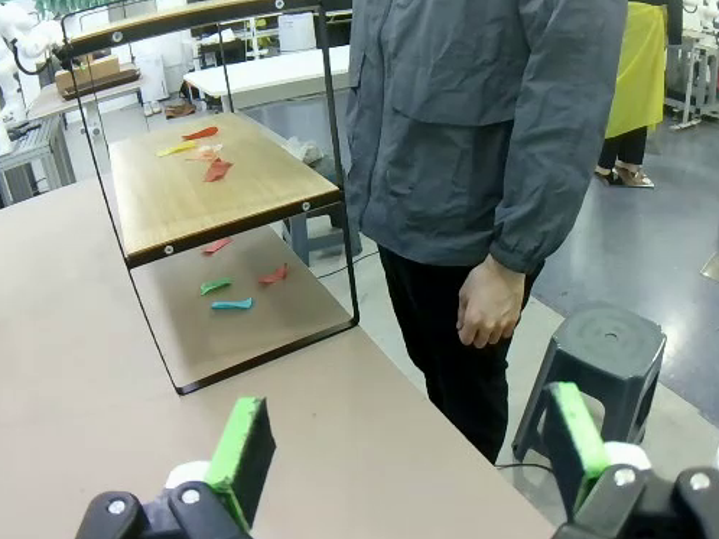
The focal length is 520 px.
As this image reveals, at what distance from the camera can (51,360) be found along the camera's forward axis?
549 mm

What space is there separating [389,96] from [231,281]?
31.7 cm

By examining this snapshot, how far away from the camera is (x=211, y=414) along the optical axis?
0.470 m

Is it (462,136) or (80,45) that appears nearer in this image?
(80,45)

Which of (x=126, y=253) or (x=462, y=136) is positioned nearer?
(x=126, y=253)

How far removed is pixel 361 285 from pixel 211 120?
152.5 cm

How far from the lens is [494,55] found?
1.769 ft

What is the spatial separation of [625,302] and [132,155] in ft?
5.859

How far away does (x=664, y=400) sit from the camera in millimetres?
1371

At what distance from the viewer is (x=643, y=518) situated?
0.085 m

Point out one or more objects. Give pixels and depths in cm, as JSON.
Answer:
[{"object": "grey jacket", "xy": [487, 81], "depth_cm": 56.2}]

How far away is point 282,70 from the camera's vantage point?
1.975 m

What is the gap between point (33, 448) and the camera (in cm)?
43.1

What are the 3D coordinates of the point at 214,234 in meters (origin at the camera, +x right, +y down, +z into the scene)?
(-0.126, -0.030, 0.440)

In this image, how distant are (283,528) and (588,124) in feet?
1.564

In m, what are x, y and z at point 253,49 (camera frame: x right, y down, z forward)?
(-1.145, -2.311, 5.101)

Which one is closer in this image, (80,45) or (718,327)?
(80,45)

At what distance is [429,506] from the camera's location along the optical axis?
0.370m
